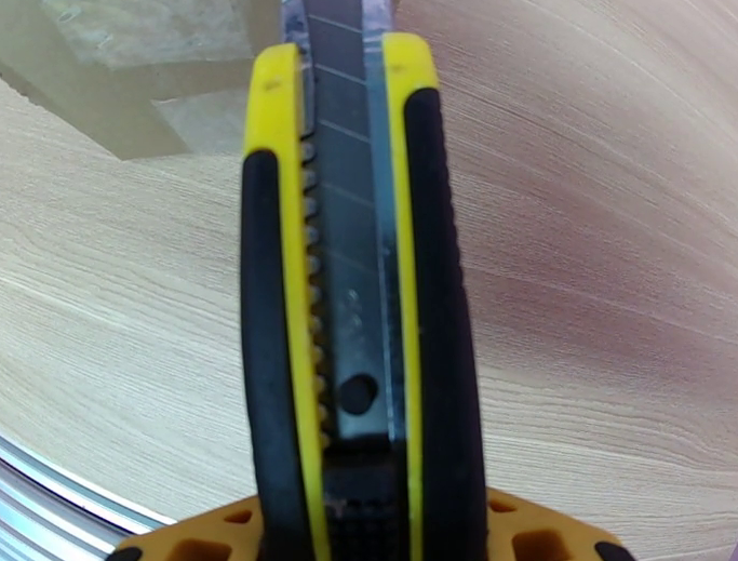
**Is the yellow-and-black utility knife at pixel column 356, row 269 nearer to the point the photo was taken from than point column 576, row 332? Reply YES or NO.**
YES

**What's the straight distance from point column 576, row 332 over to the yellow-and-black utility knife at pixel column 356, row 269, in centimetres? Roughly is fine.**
About 22 cm, straight-line.

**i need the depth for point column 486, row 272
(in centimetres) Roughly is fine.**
About 24 cm.

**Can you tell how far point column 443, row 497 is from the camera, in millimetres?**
Point column 443, row 497 sits about 55 mm away.

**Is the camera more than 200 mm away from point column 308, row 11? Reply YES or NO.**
NO

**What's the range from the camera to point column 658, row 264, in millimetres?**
Point column 658, row 264 sits about 255 mm away.

